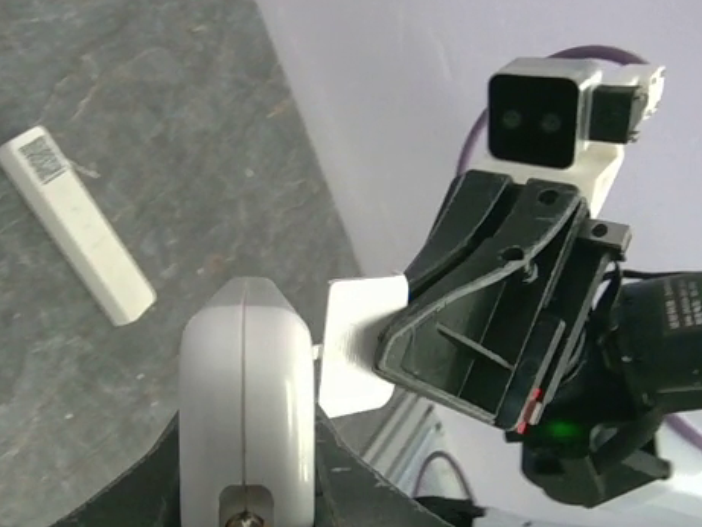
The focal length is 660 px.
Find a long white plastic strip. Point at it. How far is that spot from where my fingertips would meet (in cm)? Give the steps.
Where the fingertips would meet: at (251, 408), depth ≈ 14.9 cm
Long white plastic strip: at (32, 160), depth ≈ 44.0 cm
Ahead = object depth − fingertip depth = 44.0 − 14.9 = 29.1 cm
Right of the fingertips ≈ -15.1 cm
Down from the fingertips ≈ -13.0 cm
Distance = √(ahead² + right² + down²) = √(29.1² + (-15.1)² + (-13.0)²) = 35.3 cm
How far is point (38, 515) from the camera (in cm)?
41.5
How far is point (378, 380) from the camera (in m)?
0.227
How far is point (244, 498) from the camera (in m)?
0.081
